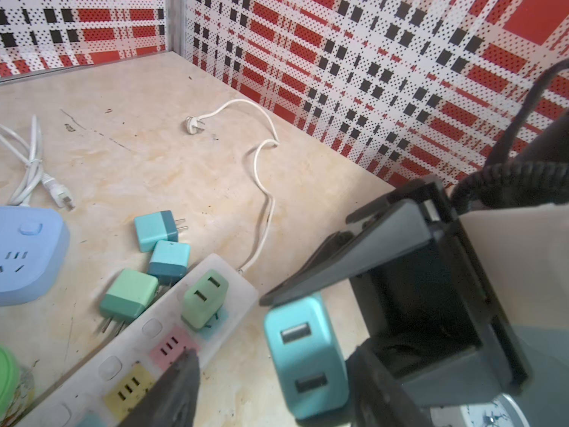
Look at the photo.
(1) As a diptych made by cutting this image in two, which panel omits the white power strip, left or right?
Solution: right
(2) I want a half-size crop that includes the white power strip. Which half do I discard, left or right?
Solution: right
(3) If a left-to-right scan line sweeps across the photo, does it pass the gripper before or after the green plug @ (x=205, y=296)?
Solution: after
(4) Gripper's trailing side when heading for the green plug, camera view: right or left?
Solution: right
